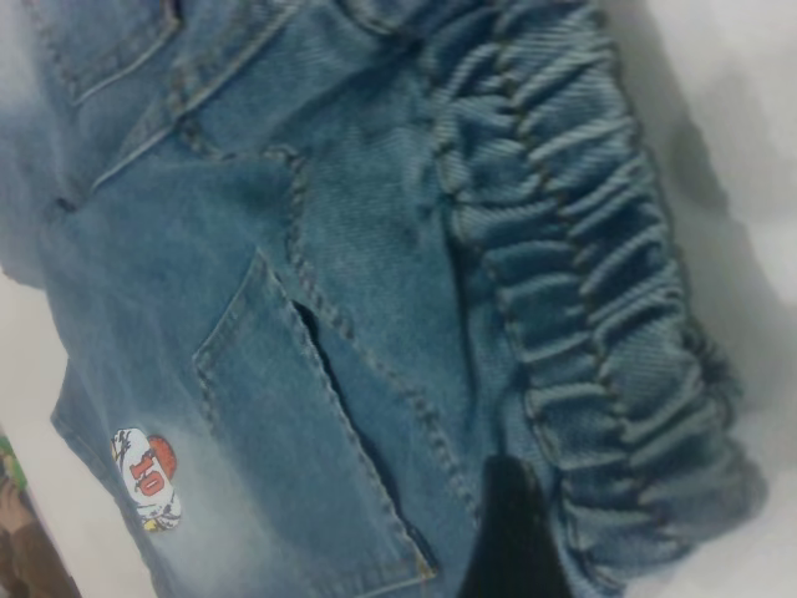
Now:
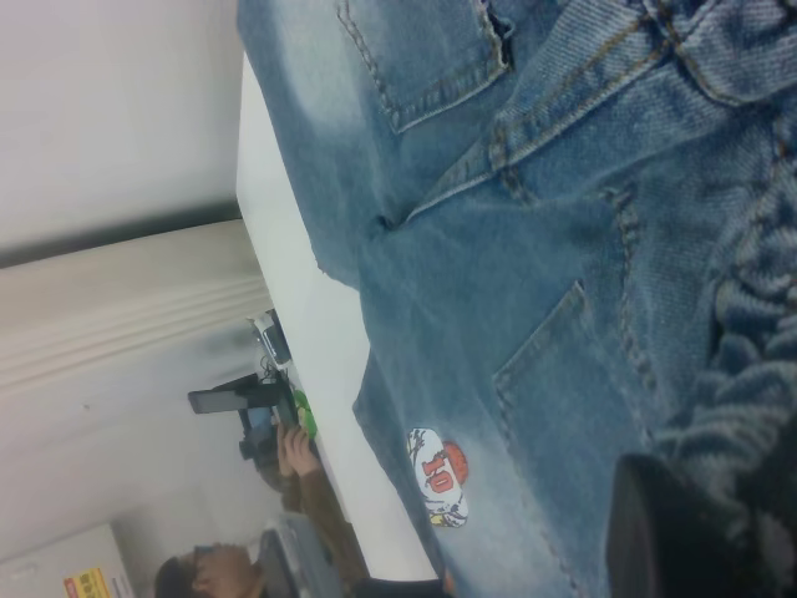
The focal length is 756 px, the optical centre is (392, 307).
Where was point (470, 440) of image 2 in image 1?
[176, 429]
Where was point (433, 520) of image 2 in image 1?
[147, 526]
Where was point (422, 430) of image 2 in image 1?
[127, 431]
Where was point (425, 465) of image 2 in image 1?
[133, 468]
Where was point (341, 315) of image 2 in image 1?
[34, 325]
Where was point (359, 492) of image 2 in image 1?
[69, 525]
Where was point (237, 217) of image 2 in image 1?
out of view
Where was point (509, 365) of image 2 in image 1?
[209, 341]
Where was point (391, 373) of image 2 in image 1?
[89, 373]
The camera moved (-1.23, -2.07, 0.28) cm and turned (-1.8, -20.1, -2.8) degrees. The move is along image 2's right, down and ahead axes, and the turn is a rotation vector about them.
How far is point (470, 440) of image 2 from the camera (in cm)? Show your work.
Same point in image 1: (176, 429)
Lens distortion: small
With the camera's turn undone = (176, 429) rotated by (1.8, 20.1, 2.8) degrees = (442, 397)
Parallax in y = 397 − 440 = -43 px
Pixels from centre = 397 − 307 = 90 px
Depth = (focal length × move down − pixels from centre × move ahead) ÷ parallax = (756 × (-2.07) − 90 × 0.28) ÷ (-43) = (-1564.92 − 25.2) ÷ (-43) = -1590.12 ÷ (-43) = 37.0 cm
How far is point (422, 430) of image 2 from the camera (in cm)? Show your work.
Same point in image 1: (127, 431)
Lens distortion: small
With the camera's turn undone = (127, 431) rotated by (1.8, 20.1, 2.8) degrees = (398, 394)
Parallax in y = 394 − 430 = -36 px
Pixels from centre = 394 − 307 = 87 px
Depth = (focal length × move down − pixels from centre × move ahead) ÷ parallax = (756 × (-2.07) − 87 × 0.28) ÷ (-36) = (-1564.92 − 24.36) ÷ (-36) = -1589.28 ÷ (-36) = 44.1 cm
